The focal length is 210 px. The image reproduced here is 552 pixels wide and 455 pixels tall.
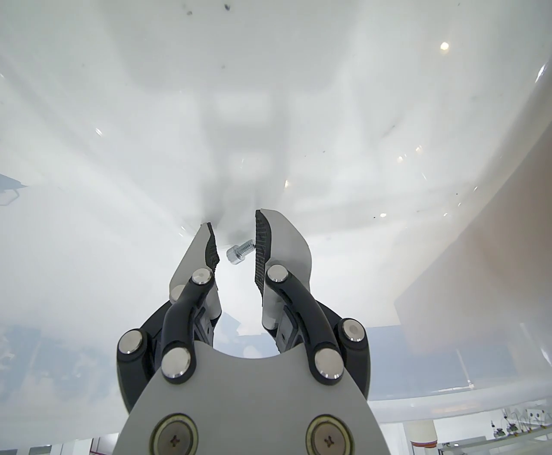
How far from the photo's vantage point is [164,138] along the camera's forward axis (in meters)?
0.09

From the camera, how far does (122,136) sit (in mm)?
84

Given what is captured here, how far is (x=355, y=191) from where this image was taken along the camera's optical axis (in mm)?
114

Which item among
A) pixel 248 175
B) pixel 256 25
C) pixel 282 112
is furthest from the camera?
pixel 248 175

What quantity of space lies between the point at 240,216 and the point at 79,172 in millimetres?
82

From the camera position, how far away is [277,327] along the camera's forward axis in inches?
3.57

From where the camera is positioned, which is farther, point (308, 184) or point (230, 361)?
point (308, 184)

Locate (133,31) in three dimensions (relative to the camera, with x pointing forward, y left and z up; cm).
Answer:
(5.6, 3.9, 5.6)

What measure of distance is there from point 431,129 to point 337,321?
0.296 feet

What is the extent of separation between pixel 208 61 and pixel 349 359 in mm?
106

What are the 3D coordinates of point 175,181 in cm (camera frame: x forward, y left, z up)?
(10.4, 4.6, 2.0)

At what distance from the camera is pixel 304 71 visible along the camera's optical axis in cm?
6.7

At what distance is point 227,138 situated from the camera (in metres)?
0.09

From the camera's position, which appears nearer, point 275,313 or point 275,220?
point 275,313

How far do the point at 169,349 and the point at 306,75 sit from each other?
0.10 metres

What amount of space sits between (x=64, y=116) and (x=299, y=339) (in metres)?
0.12

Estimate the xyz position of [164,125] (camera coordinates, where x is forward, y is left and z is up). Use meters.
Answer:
(0.081, 0.040, 0.038)

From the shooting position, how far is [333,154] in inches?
3.70

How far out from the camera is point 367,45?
6.1 centimetres

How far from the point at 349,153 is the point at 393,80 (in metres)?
0.03

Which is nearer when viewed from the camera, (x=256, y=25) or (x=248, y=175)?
(x=256, y=25)

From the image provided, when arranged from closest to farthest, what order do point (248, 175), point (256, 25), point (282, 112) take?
point (256, 25) → point (282, 112) → point (248, 175)

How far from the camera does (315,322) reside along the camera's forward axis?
0.225ft
